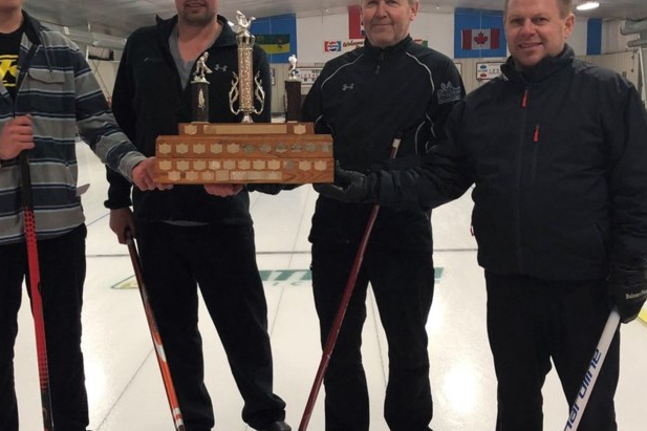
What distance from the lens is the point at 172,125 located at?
2.56 metres

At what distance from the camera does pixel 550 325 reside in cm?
222

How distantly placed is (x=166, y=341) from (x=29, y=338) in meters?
1.83

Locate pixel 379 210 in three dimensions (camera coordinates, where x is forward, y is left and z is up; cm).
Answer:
(248, -19, 2)

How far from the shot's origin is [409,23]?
248 cm

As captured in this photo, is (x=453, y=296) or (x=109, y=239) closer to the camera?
(x=453, y=296)

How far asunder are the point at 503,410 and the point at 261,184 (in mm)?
1058

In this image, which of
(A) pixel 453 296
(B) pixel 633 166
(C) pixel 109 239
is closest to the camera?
(B) pixel 633 166

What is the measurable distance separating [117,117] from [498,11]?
2372cm

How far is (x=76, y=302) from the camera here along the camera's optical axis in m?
2.52

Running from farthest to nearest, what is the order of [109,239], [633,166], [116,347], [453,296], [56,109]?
[109,239] > [453,296] > [116,347] > [56,109] > [633,166]

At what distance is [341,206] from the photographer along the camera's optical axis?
2.53 m

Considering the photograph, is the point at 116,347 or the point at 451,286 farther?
the point at 451,286

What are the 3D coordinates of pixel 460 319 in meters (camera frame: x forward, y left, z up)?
(4.55, -0.85, -0.64)

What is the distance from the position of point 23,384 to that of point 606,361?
273cm

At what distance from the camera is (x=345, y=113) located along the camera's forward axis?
8.09 ft

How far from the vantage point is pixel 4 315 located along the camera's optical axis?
2.41m

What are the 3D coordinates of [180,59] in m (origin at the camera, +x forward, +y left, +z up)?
(2.61, 0.51, 0.56)

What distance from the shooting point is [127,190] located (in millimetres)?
2722

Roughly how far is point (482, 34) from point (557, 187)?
24.3 metres

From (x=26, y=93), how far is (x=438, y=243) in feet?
16.6

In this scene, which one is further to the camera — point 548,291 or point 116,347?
point 116,347

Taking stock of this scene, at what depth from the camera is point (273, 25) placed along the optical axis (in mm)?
24548
